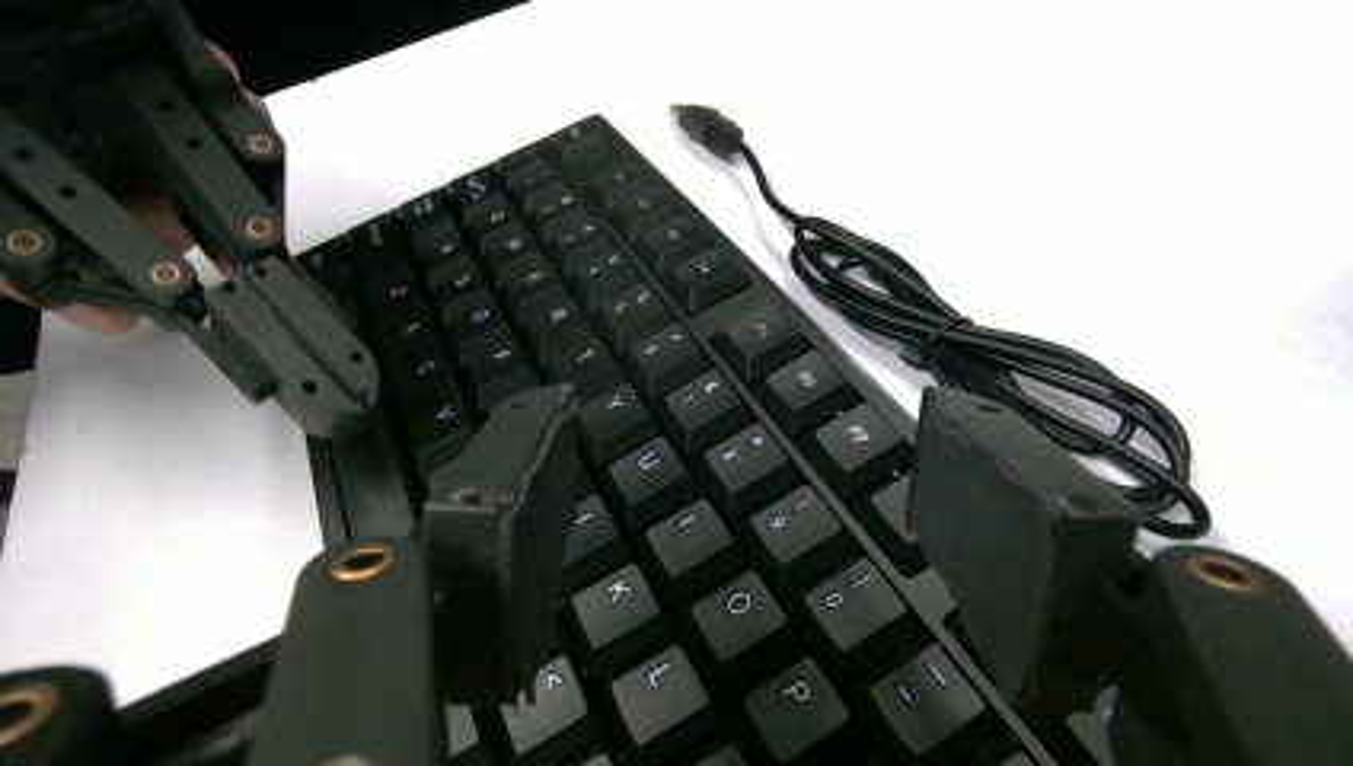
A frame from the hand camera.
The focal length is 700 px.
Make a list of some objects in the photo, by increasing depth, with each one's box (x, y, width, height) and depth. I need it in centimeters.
black keyboard: [297, 118, 766, 648], 13.1 cm
coiled black USB cable: [673, 105, 540, 434], 20.1 cm

